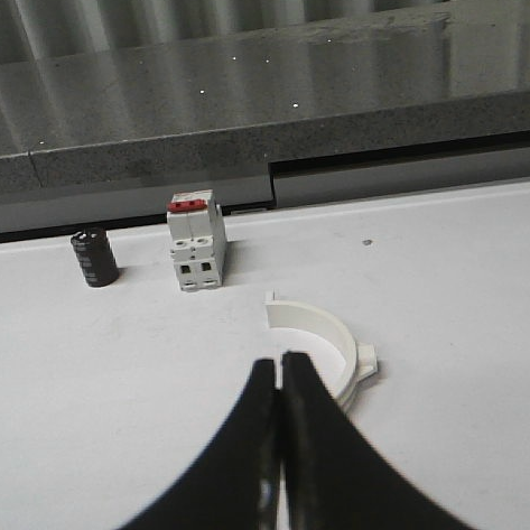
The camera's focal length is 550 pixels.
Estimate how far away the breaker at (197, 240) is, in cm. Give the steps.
Real size ~ 8.2 cm
Endpoints: (192, 192), (203, 288)
Apparent size = sqrt((203 - 192)**2 + (288 - 192)**2) = 97 px
Distance from the camera = focal length * real size / apparent size = 550 * 8.2 / 97 = 46.5 cm
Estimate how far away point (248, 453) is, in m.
0.078
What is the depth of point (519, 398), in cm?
32.4
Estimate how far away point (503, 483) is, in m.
0.279
